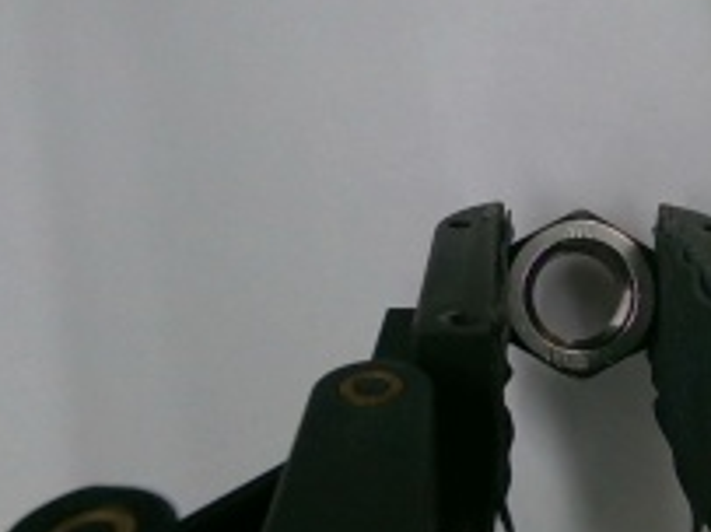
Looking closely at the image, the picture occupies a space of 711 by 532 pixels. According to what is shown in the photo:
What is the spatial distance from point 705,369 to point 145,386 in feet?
0.33

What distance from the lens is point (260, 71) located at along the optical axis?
143mm

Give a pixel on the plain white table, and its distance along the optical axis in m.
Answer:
[110, 54], 0.153 m

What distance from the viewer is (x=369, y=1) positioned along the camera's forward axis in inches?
5.39

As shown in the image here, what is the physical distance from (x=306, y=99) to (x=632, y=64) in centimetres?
5.8

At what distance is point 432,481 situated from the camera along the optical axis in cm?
5.9

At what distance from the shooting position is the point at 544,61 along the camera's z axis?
12.5 centimetres

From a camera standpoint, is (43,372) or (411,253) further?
(43,372)

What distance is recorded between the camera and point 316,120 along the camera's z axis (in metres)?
0.14

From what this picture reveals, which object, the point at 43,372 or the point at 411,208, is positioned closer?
the point at 411,208

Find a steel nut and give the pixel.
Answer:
(579, 299)

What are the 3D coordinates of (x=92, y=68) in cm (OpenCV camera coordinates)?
(-4.9, -3.8, 15.4)

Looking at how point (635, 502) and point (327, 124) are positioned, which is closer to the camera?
point (635, 502)

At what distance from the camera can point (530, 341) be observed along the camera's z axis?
0.09m

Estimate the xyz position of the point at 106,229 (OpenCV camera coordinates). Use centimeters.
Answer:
(-4.4, -0.7, 15.0)

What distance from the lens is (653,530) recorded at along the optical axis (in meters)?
0.11

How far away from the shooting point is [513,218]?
12.4cm

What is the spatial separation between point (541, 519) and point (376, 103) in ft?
0.25

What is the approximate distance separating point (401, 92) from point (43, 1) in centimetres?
7.6
